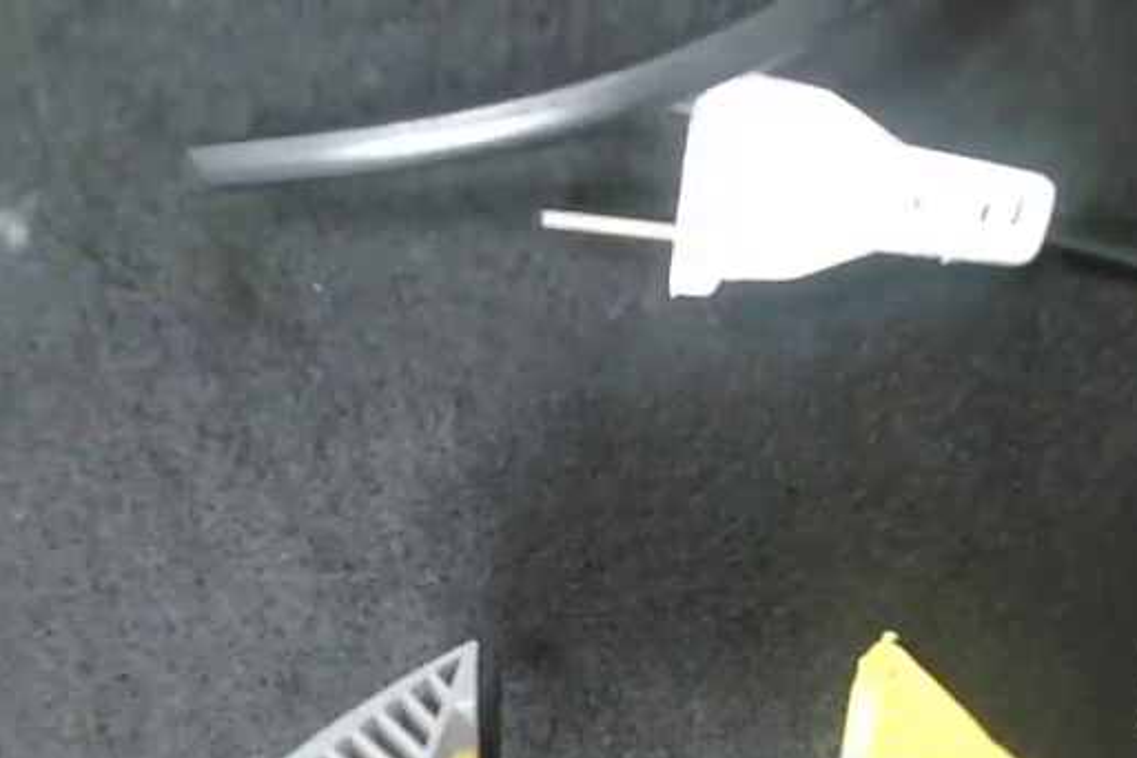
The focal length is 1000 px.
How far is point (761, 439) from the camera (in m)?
0.119
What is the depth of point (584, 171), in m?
0.112
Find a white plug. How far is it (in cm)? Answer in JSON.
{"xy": [799, 187], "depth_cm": 10.2}
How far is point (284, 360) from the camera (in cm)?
12.0
